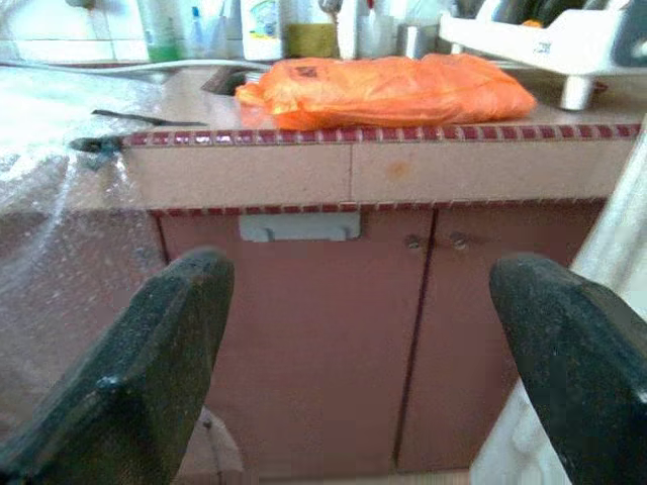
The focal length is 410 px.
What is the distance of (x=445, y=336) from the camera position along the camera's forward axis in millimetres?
611

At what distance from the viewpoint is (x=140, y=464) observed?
0.201ft

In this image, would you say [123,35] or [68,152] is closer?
[68,152]

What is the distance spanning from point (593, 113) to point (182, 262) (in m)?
0.49

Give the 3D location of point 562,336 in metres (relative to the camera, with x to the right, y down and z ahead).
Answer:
(0.043, 0.018, 0.072)

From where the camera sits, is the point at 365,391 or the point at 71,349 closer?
the point at 71,349

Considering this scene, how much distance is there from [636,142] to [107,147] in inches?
19.95

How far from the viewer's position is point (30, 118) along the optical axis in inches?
14.66

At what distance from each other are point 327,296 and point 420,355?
0.643 feet

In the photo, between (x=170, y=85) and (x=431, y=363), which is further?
(x=431, y=363)

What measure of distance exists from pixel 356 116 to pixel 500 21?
18.07 inches

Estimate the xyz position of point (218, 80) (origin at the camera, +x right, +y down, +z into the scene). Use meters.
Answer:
(-0.168, -0.256, 0.664)

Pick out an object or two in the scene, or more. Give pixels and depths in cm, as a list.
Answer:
- cupboard doors (404, 334): 60.3 cm

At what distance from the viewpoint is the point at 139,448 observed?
0.06 meters

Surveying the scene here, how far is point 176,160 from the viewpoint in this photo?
0.38 meters

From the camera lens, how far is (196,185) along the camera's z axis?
397 millimetres

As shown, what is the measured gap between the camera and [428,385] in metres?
0.68

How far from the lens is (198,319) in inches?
3.02
